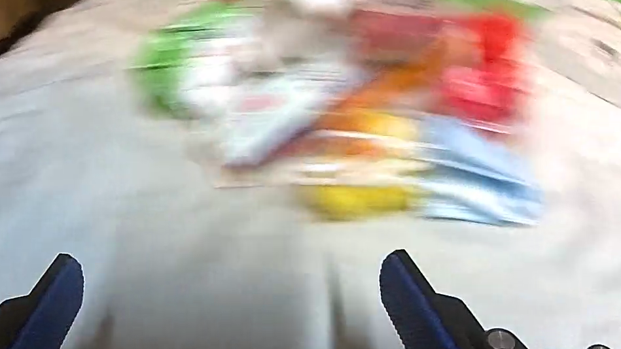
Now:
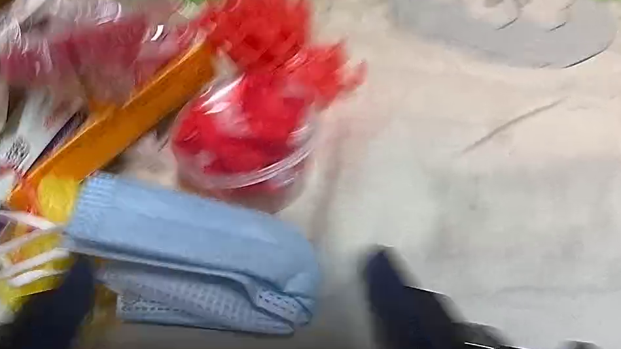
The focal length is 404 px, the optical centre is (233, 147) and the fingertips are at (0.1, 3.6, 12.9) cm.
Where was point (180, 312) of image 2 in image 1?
[470, 210]
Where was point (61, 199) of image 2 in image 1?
[396, 126]
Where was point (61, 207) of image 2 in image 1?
[397, 131]
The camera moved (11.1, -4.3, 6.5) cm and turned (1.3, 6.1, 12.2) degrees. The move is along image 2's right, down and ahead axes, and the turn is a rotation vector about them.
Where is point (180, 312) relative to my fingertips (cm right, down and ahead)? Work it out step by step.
In image 1: (470, 210)
Lens distortion: too large to triangulate
Depth ~ 11.4 cm
Right of the camera ~ -1.6 cm
Down from the camera ~ 5.0 cm
Offset = (right, down, depth) - fingertips = (-1.6, 5.0, 11.4) - (0.1, 3.6, 12.9) = (-1.7, 1.4, -1.5) cm
Between the fingers? yes
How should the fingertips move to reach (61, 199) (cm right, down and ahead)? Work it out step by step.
In image 1: (396, 126)
Lens distortion: too large to triangulate
Depth ~ 13.7 cm
Right of the camera ~ -6.3 cm
Down from the camera ~ 1.9 cm
Offset = (right, down, depth) - fingertips = (-6.3, 1.9, 13.7) - (0.1, 3.6, 12.9) = (-6.4, -1.7, 0.8) cm
Between the fingers? no
